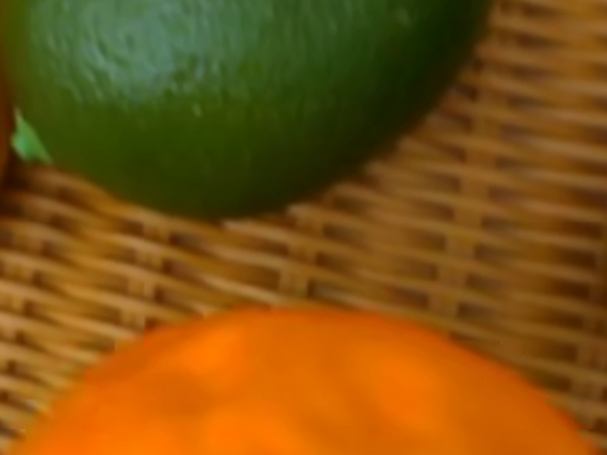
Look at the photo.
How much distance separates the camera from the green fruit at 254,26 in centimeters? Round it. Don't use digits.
Sixteen centimetres.
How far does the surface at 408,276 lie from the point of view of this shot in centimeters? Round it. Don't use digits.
Twenty-one centimetres.
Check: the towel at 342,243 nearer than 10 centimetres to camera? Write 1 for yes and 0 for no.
Not in the image.
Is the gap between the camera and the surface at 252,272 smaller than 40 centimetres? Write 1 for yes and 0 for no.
1
